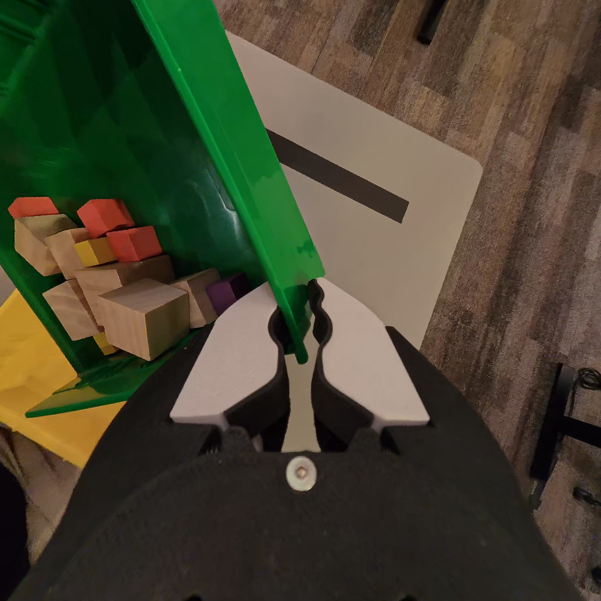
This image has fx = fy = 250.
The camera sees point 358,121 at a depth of 0.485 meters.
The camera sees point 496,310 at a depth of 1.256 meters.
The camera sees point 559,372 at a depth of 1.240 meters.
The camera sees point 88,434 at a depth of 0.369 meters.
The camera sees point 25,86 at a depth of 0.163 meters.
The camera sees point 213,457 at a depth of 0.051 meters.
